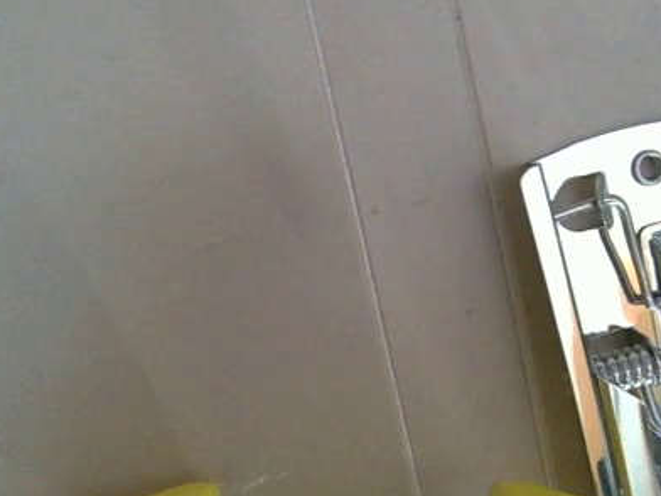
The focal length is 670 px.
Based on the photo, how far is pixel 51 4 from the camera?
0.275 ft

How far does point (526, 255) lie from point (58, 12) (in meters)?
0.07

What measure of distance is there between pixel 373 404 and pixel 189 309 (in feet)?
0.10

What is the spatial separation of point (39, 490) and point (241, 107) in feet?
0.19

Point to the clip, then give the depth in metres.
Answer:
(658,338), 0.101 metres

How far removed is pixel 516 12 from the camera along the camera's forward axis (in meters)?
0.10

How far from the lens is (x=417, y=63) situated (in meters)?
0.09

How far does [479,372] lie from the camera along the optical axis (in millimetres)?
98

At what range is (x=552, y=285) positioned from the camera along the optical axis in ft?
0.32

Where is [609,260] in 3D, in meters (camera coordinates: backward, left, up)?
(-0.098, -0.042, -0.002)

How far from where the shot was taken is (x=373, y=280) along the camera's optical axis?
0.09m

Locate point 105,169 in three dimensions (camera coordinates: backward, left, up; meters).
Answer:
(-0.086, 0.029, 0.010)

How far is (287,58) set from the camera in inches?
3.52

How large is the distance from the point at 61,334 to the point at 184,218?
0.02 meters

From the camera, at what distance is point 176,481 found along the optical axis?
9.1 cm
